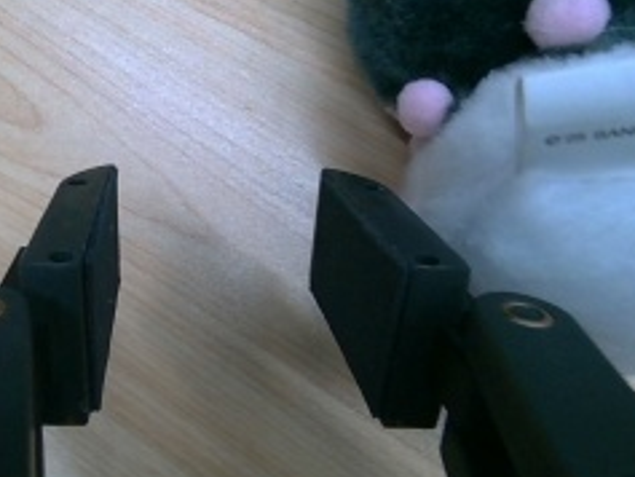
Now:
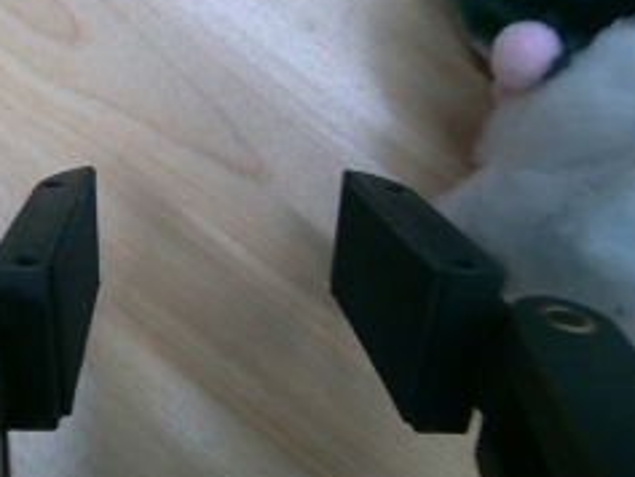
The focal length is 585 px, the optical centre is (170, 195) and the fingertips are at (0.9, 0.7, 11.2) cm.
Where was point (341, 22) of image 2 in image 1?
[275, 103]
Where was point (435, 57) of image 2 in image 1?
[360, 128]
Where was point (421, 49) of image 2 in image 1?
[347, 123]
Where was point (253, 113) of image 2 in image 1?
[200, 184]
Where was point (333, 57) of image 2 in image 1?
[269, 132]
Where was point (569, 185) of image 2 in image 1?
[470, 202]
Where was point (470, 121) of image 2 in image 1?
[392, 178]
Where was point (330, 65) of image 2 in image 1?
[268, 139]
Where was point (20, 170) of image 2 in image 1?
out of view
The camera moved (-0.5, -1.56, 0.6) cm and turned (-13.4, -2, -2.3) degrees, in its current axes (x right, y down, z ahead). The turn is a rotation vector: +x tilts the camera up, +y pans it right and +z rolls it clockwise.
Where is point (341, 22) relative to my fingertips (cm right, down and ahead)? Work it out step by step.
In image 1: (275, 103)
Lens distortion: small
With the camera's turn undone = (275, 103) rotated by (13.4, 2, 2.3) degrees = (311, -41)
Parallax in y = -41 - 22 = -63 px
Pixels from centre = -41 - 195 = -236 px
Depth = (focal length * move down - pixels from centre * move ahead) / parallax = (585 * (-1.56) - (-236) * 0.6) / (-63) = (-912.6 - (-141.6)) / (-63) = -771 / (-63) = 12.2 cm
Right of the camera = (x - centre x) * depth / focal length = (341 - 170) * 12.2 / 585 = 3.6 cm
Down from the camera = (y - centre y) * depth / focal length = (22 - 195) * 12.2 / 585 = -3.6 cm
Offset = (right, down, depth) - fingertips = (3.6, -3.6, 12.2) - (0.9, 0.7, 11.2) = (2.7, -4.3, 1.0) cm
Between the fingers? no
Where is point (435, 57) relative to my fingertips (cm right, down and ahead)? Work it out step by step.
In image 1: (360, 128)
Lens distortion: small
With the camera's turn undone = (360, 128) rotated by (13.4, 2, 2.3) degrees = (400, -10)
Parallax in y = -10 - 57 = -67 px
Pixels from centre = -10 - 195 = -205 px
Depth = (focal length * move down - pixels from centre * move ahead) / parallax = (585 * (-1.56) - (-205) * 0.6) / (-67) = (-912.6 - (-123)) / (-67) = -789.6 / (-67) = 11.8 cm
Right of the camera = (x - centre x) * depth / focal length = (435 - 170) * 11.8 / 585 = 5.3 cm
Down from the camera = (y - centre y) * depth / focal length = (57 - 195) * 11.8 / 585 = -2.8 cm
Offset = (right, down, depth) - fingertips = (5.3, -2.8, 11.8) - (0.9, 0.7, 11.2) = (4.4, -3.5, 0.6) cm
Between the fingers? no
